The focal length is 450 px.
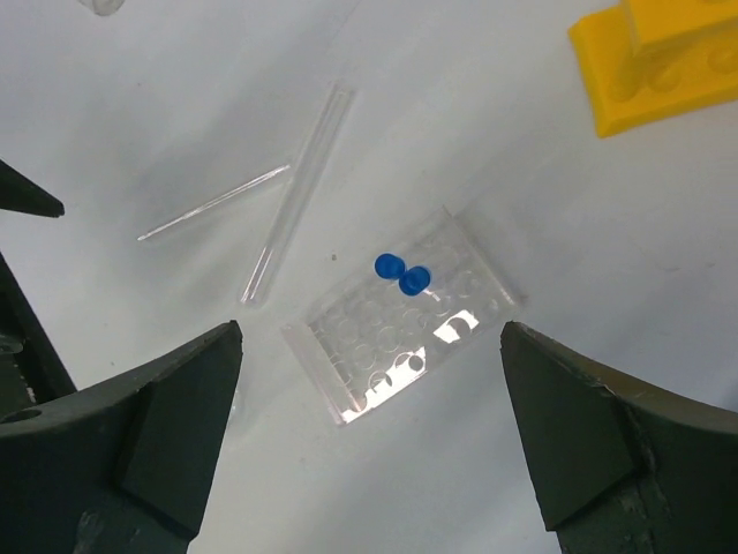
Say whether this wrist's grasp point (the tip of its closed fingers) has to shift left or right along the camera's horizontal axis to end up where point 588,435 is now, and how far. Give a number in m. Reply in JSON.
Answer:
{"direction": "right", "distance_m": 0.044}

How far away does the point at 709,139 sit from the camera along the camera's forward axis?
0.264m

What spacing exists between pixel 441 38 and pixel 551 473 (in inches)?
12.09

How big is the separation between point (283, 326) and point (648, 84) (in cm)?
28.2

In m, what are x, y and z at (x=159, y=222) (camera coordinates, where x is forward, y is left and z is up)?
(0.379, 0.181, 0.049)

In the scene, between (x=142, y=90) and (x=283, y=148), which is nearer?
(x=283, y=148)

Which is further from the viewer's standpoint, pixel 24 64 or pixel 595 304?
pixel 24 64

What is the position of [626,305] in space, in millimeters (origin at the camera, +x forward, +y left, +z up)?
(266, -150, -15)

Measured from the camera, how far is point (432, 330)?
0.979 ft

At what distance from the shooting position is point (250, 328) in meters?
0.340

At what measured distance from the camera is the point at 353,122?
1.100 ft

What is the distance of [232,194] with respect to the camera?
1.183ft

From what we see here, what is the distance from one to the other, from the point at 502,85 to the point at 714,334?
0.657 ft

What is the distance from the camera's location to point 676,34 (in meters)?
0.193

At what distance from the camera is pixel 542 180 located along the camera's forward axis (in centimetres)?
28.9

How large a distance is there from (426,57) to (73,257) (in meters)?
0.351

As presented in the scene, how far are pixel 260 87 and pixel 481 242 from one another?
0.221 meters

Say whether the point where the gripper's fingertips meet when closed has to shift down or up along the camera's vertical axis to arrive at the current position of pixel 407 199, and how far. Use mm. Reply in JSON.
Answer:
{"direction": "up", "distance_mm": 73}

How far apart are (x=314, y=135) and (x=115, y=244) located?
7.97 inches

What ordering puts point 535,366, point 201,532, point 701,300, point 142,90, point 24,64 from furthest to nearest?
point 24,64, point 142,90, point 201,532, point 701,300, point 535,366

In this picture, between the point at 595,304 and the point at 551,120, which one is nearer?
the point at 595,304

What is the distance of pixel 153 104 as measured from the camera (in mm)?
398

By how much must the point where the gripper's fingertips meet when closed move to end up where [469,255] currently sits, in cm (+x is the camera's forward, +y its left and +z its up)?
(14.8, -6.4, 3.3)

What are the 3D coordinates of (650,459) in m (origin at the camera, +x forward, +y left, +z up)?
(0.070, -0.043, -0.028)

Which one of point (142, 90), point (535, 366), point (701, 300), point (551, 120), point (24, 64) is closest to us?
point (535, 366)

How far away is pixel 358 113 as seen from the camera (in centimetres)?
33.5

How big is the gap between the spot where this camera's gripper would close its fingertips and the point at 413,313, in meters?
0.157
